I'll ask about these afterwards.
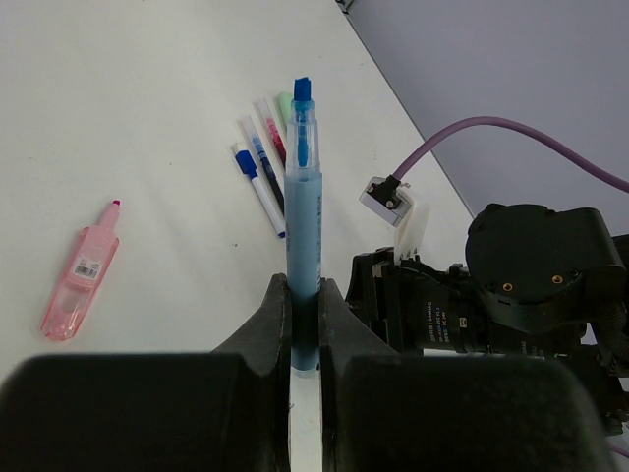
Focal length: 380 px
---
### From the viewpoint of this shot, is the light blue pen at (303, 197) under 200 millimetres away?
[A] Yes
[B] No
[A] Yes

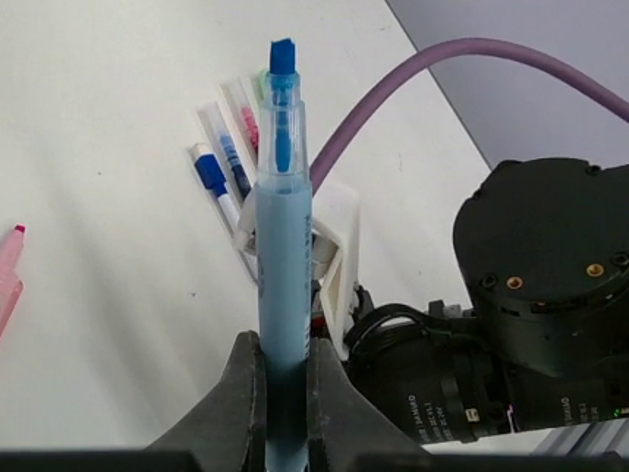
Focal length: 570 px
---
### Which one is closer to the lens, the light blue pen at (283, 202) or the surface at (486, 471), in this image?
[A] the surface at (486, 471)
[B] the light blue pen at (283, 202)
[A] the surface at (486, 471)

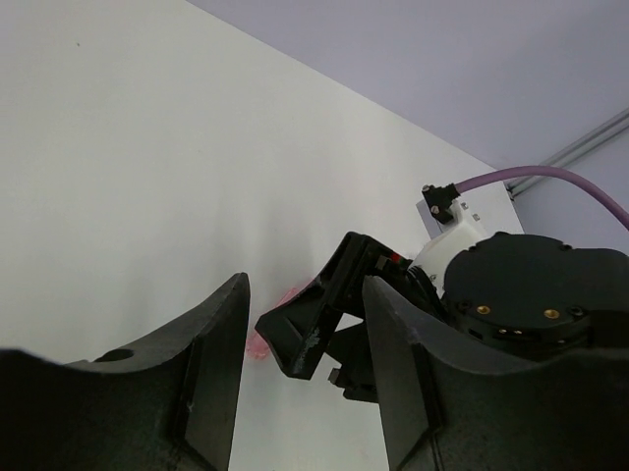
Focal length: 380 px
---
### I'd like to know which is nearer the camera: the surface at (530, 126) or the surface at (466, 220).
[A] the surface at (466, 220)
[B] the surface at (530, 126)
[A] the surface at (466, 220)

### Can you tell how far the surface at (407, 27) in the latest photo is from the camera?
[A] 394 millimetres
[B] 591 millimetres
[B] 591 millimetres

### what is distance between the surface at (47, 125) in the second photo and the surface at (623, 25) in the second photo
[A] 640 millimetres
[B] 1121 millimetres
[A] 640 millimetres

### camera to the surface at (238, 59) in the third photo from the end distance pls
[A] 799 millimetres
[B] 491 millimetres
[B] 491 millimetres

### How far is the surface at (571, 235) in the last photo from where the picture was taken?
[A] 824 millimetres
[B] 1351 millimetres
[A] 824 millimetres

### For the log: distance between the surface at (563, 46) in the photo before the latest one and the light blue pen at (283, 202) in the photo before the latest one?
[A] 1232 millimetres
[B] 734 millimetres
[B] 734 millimetres

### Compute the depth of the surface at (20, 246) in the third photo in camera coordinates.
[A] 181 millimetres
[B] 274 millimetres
[B] 274 millimetres

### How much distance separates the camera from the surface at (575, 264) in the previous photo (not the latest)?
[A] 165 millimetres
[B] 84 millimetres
[A] 165 millimetres

